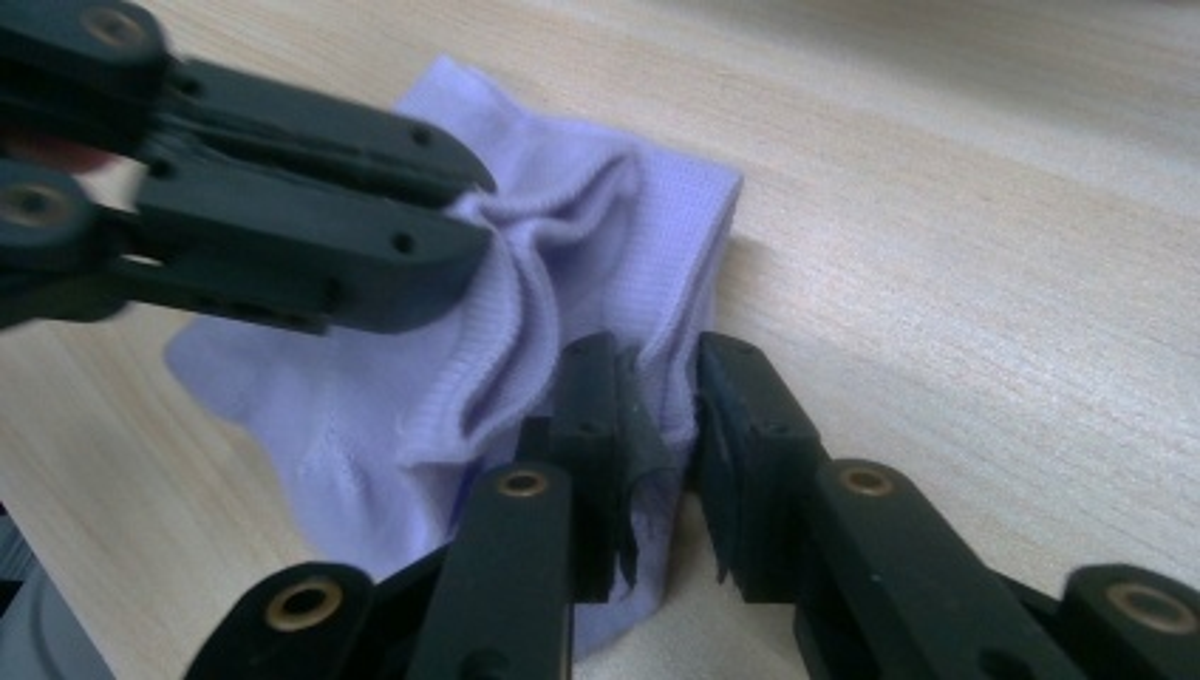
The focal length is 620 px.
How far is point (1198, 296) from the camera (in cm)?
9.1
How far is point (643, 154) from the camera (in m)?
0.100
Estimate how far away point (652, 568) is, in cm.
10.5
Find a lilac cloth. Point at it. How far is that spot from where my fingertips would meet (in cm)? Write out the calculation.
Where the fingertips would meet: at (647, 375), depth ≈ 11.2 cm
Lilac cloth: at (609, 211), depth ≈ 9.8 cm
Ahead = object depth - fingertip depth = 9.8 - 11.2 = -1.4 cm
Right of the fingertips ≈ -0.7 cm
Down from the fingertips ≈ -2.7 cm
Distance = sqrt(ahead^2 + right^2 + down^2) = sqrt((-1.4)^2 + (-0.7)^2 + (-2.7)^2) = 3.1 cm
